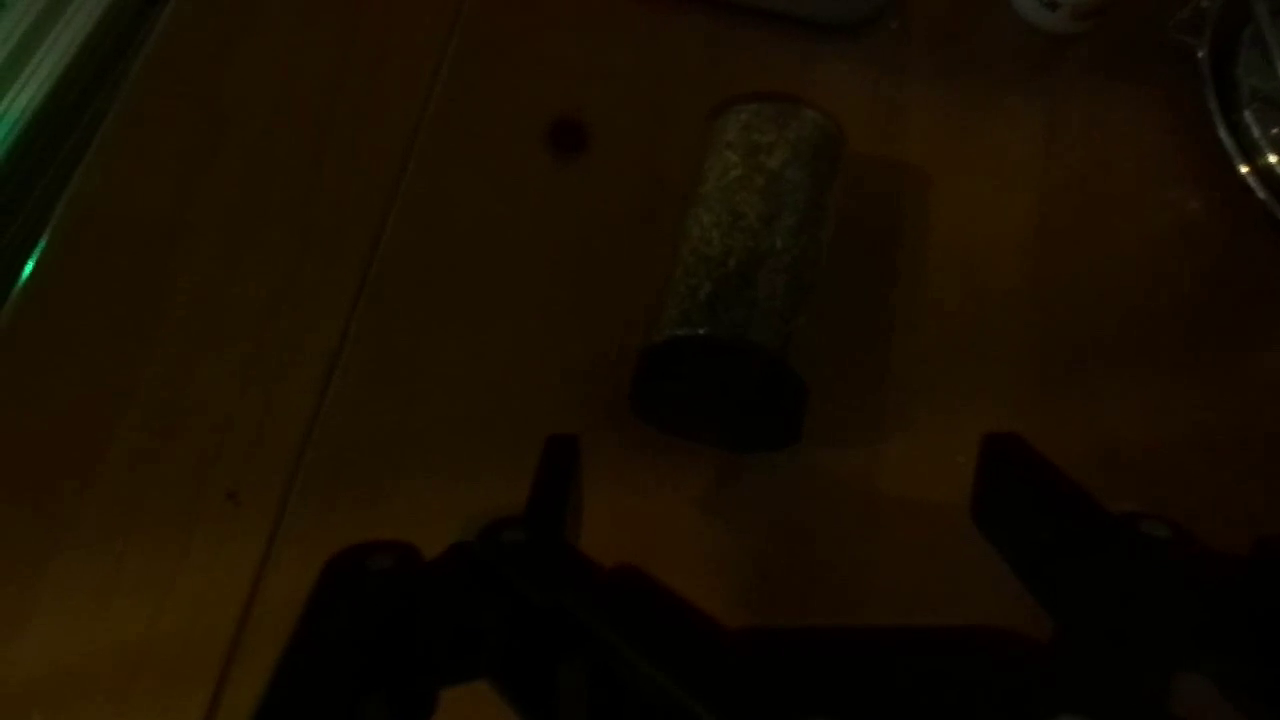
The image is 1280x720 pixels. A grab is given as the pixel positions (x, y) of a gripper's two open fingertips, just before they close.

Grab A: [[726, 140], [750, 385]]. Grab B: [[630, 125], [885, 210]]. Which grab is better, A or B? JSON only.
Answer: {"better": "B", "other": "finger_hits_object"}

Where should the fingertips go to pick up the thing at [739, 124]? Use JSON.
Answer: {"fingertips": [[625, 266], [833, 320]]}

